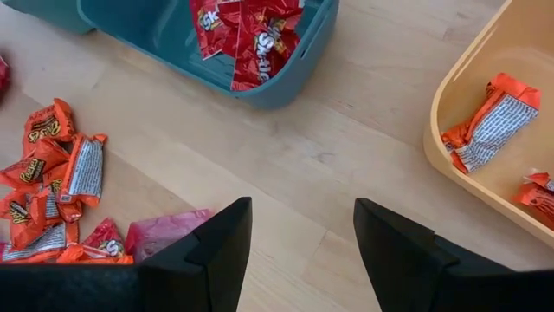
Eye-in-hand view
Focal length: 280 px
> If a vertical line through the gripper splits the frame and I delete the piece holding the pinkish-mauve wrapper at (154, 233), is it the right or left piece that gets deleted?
left
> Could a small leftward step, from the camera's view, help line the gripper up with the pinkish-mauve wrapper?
yes
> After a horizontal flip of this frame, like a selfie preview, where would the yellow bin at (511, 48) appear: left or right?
left
